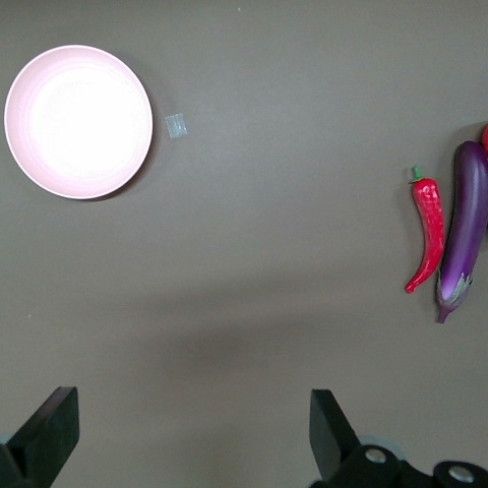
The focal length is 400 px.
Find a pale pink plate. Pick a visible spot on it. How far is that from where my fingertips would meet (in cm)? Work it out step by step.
Where the fingertips would meet: pixel (195, 397), depth ≈ 16.4 cm
Pale pink plate: pixel (80, 121), depth ≈ 53.4 cm
Ahead = object depth - fingertip depth = 53.4 - 16.4 = 37.0 cm
Right of the fingertips ≈ -18.0 cm
Down from the fingertips ≈ -23.5 cm
Straight-line distance = √(ahead² + right² + down²) = √(37.0² + (-18.0)² + (-23.5)²) = 47.4 cm
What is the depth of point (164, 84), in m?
0.533
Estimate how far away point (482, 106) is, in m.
0.529
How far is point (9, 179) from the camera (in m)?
0.554
